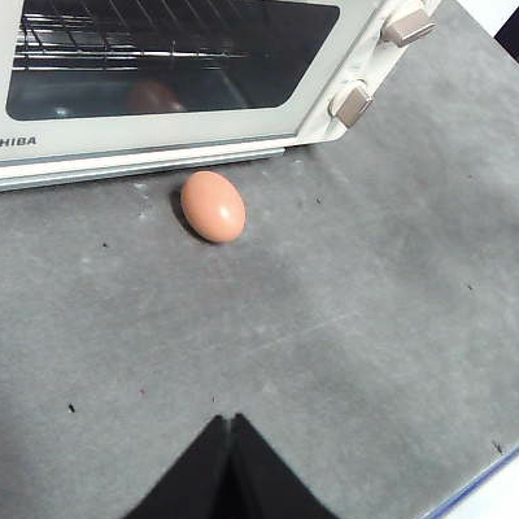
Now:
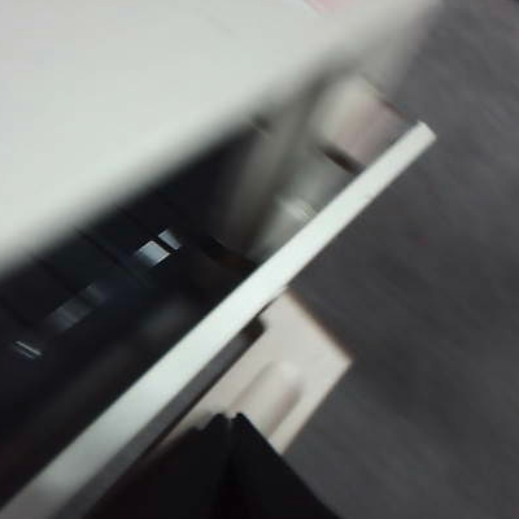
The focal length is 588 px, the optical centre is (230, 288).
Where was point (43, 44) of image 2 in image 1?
out of view
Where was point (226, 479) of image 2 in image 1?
on the gripper
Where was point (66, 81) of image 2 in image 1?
out of view
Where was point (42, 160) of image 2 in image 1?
out of view
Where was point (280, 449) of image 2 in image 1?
on the gripper
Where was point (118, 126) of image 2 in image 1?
out of view
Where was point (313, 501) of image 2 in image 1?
on the gripper
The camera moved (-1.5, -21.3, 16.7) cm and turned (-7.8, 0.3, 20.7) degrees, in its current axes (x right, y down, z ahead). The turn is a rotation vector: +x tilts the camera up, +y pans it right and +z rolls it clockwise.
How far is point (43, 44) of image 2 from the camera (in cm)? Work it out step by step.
Same point in image 1: out of view, so can't triangulate
Depth ≈ 14.1 cm
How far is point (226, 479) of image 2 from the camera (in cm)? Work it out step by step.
Same point in image 1: it moves with the camera, so can't triangulate
Depth ≈ 10.6 cm
